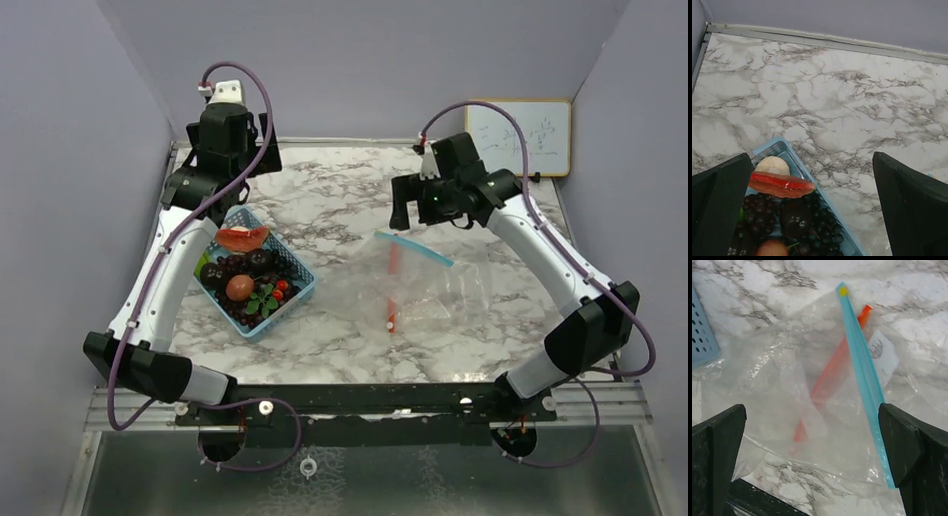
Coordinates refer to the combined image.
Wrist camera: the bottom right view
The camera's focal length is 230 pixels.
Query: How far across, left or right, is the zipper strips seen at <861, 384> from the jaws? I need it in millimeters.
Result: My estimate is 52 mm to the right.
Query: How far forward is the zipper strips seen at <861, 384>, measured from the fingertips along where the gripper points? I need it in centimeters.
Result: Around 7.5 cm forward.
